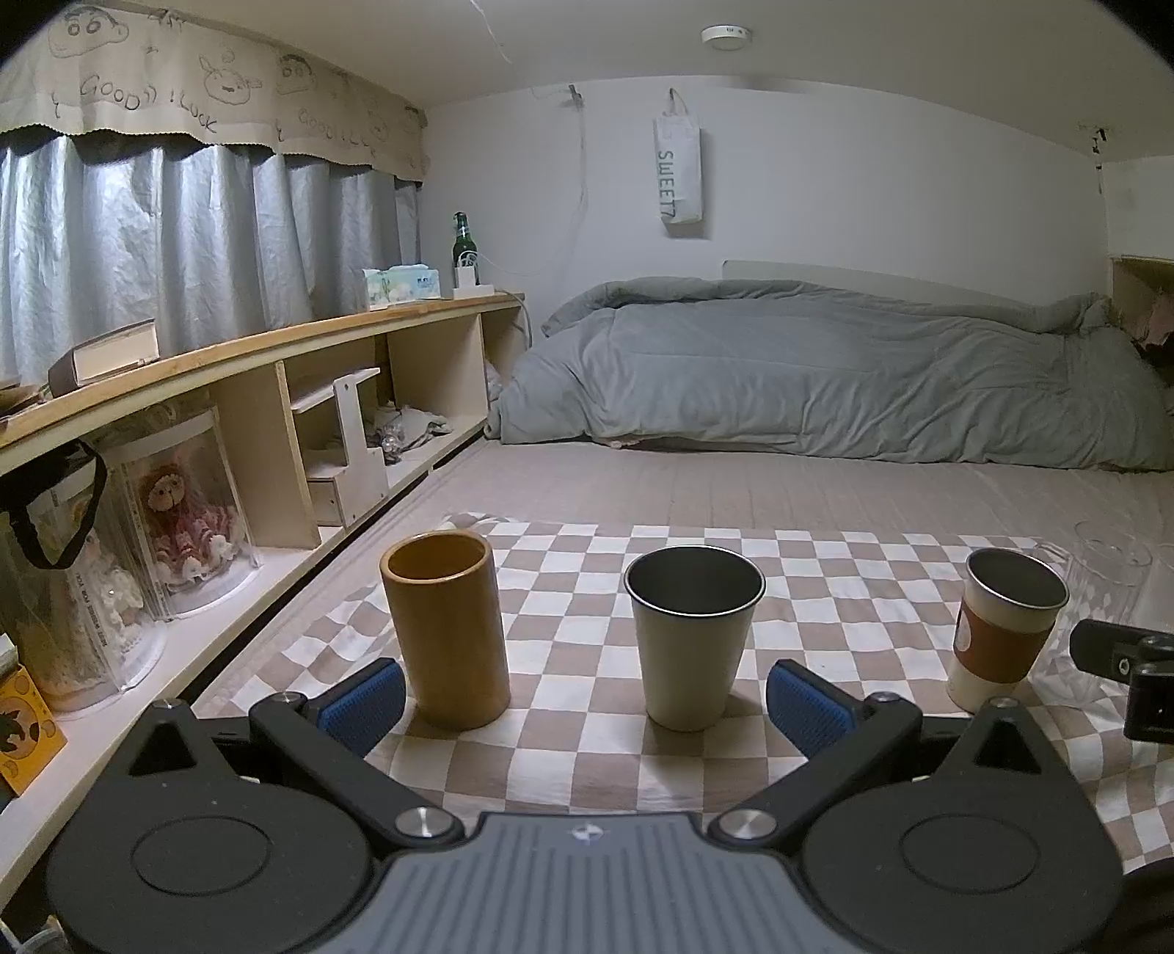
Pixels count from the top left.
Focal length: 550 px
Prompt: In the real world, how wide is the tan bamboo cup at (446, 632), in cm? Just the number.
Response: 6.7

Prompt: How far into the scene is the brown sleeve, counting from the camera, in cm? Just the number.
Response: 27.7

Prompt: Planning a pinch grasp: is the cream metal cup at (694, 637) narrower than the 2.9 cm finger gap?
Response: no

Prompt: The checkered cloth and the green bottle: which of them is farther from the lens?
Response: green bottle

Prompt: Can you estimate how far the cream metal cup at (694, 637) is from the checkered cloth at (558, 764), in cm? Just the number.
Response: 11.9

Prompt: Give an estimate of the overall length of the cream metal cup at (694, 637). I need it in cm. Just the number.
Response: 11.5

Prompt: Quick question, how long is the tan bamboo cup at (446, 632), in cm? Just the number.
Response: 13.6

